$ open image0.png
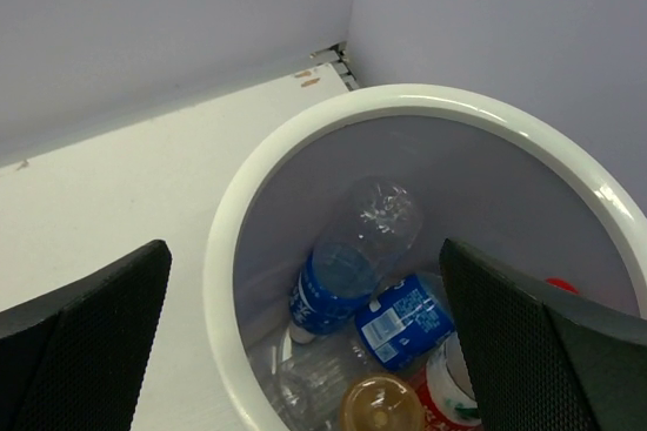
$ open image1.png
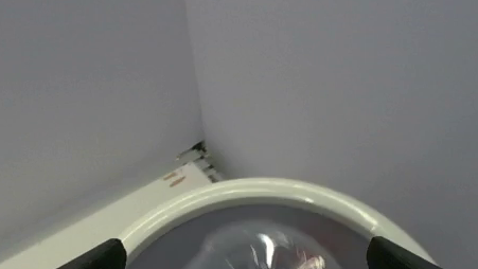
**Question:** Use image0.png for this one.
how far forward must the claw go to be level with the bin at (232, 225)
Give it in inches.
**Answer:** 2.4 inches

